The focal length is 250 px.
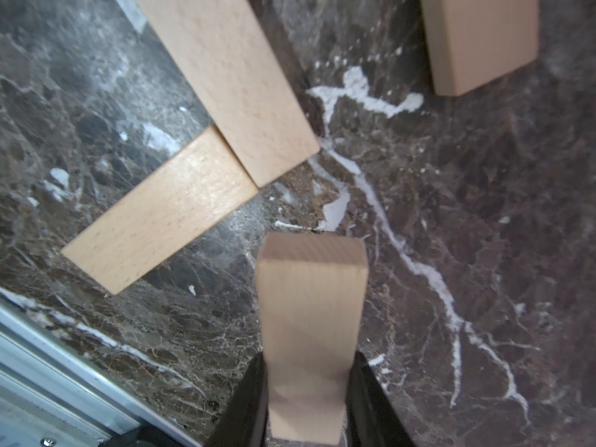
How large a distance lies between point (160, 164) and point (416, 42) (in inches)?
4.51

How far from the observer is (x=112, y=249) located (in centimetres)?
11.4

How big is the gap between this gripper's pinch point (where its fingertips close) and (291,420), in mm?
24

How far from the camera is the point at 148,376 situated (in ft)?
0.57

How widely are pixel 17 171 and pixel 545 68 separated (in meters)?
0.23

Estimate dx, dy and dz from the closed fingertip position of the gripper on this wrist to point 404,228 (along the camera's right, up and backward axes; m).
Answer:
(0.051, 0.049, -0.033)

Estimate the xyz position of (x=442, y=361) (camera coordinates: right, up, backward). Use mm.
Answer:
(103, -92, -174)

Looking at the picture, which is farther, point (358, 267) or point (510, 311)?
point (510, 311)

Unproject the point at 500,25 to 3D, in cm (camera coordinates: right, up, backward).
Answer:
(6.6, 6.0, -7.9)

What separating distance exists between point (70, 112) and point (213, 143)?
6.2 cm

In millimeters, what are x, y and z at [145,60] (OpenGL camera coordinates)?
(-57, 57, -96)

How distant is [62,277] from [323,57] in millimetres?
167

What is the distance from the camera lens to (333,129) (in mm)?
107

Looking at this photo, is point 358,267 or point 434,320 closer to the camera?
point 358,267

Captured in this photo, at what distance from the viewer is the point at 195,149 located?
96 millimetres

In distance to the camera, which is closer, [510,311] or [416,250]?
[416,250]

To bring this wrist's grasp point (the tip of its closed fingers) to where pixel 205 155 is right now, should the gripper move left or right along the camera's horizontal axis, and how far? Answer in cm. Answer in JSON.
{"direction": "left", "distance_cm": 3.9}

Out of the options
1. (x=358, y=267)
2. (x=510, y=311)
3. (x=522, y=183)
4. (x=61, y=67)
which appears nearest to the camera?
(x=358, y=267)

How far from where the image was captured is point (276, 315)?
7.7 centimetres

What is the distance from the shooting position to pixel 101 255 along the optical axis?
0.378 ft

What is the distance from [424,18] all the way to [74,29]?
0.13 m

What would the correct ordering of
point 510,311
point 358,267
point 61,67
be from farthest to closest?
point 510,311 → point 61,67 → point 358,267

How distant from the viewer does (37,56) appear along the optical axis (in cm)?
9.6

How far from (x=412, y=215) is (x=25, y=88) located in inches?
6.71

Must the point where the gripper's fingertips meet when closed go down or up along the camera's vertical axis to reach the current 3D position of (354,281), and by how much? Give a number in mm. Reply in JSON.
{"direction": "up", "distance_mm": 36}

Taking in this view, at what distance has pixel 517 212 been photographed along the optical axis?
12.5 cm

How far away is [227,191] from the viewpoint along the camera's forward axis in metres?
0.10
